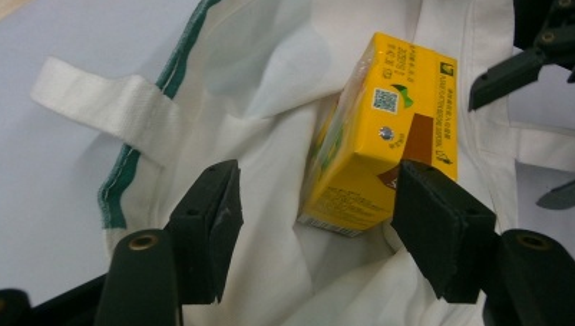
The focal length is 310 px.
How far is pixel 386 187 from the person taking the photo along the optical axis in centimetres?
13.2

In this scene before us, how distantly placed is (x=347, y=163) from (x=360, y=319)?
0.224 ft

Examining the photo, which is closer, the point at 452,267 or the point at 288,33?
the point at 452,267

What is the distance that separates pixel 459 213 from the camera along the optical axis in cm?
6.8

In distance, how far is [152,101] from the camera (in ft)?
0.386

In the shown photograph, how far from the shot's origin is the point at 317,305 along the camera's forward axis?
0.466 ft

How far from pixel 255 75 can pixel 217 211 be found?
0.155 m

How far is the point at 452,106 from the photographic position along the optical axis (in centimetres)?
13.0

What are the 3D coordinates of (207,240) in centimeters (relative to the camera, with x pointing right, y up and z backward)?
(-1.8, -1.8, -7.0)

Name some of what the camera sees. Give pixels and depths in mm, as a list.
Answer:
- yellow carton (382, 135): 116 mm

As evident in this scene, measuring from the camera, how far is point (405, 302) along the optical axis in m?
0.146

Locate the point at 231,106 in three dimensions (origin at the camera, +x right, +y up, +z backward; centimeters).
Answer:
(-3.5, 3.5, -19.4)

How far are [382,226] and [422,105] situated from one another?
10.6 cm

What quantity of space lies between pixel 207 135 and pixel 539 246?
154 millimetres

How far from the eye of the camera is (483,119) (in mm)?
216

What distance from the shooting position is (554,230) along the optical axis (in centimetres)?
23.6

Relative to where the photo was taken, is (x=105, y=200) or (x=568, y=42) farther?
(x=568, y=42)
